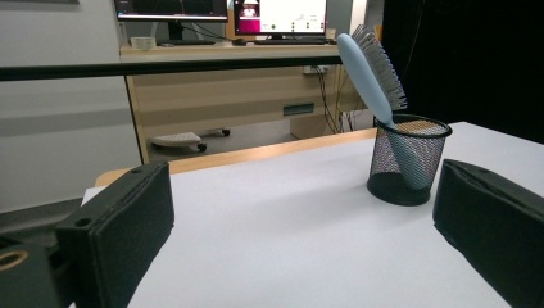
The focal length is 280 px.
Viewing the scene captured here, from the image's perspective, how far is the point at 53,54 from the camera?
1107 millimetres

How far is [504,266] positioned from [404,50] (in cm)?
160.0

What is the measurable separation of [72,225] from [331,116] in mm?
1802

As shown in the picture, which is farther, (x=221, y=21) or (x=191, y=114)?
(x=221, y=21)

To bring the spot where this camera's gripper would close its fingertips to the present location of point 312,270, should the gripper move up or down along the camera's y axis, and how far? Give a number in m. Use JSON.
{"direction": "down", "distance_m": 0.101}

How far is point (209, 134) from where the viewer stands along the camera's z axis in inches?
91.45

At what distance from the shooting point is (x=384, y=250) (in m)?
0.283

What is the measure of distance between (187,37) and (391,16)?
120.4 cm

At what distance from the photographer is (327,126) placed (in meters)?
1.830

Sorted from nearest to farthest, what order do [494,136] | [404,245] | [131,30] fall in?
[404,245] → [494,136] → [131,30]

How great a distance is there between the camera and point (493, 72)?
1278 millimetres

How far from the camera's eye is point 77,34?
111.1 centimetres

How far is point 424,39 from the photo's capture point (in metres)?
1.411

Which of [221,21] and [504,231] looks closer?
[504,231]

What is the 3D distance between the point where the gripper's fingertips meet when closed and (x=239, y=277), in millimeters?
176

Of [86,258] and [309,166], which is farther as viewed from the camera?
[309,166]

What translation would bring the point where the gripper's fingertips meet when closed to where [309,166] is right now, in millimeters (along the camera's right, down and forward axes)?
(51, 12, 345)

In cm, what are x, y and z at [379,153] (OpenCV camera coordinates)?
(13.8, -0.1, 35.9)

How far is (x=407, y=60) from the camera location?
4.708 feet

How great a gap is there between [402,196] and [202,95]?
1.243 metres

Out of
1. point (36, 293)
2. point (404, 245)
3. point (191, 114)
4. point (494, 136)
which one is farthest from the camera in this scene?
point (191, 114)

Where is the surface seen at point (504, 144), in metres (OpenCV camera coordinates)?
(0.466, -0.020, 0.554)

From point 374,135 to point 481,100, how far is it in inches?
42.30

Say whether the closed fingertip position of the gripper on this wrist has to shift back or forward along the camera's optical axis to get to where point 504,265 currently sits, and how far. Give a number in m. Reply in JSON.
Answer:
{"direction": "back", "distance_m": 0.044}

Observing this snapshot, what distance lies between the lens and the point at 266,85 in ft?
5.056

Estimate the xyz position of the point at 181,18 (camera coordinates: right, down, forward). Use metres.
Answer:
(-0.523, -0.778, 1.590)

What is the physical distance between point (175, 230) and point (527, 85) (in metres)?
1.506
